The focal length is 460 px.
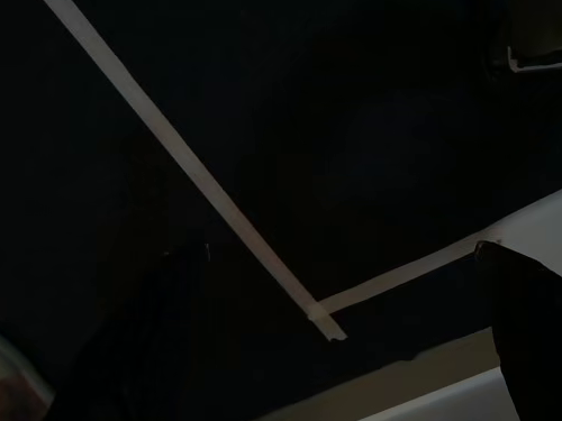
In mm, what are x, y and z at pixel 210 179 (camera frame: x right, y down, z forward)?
(-97, -44, 642)

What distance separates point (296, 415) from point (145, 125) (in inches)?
21.18

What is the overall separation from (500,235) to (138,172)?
51.5cm

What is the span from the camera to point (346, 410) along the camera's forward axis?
726 millimetres

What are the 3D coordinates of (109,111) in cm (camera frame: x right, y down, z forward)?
(-23.0, -13.4, 62.7)

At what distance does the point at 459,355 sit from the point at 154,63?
0.60m

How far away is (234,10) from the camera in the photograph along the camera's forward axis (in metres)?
0.56

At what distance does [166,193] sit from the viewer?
2.168ft

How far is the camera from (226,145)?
62.4 centimetres

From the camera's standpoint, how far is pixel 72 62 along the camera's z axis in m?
0.61

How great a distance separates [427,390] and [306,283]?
0.24 m

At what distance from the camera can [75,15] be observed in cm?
59.1

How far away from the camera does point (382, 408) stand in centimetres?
69.1

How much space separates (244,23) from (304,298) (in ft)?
1.30

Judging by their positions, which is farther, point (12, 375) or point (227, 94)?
point (12, 375)

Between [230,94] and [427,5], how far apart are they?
0.881ft

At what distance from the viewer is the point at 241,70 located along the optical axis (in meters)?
0.59

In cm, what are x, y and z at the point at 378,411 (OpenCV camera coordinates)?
(15.0, 31.1, 69.2)

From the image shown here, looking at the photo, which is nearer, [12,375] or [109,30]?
[109,30]

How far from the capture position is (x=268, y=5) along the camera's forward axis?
0.55 meters
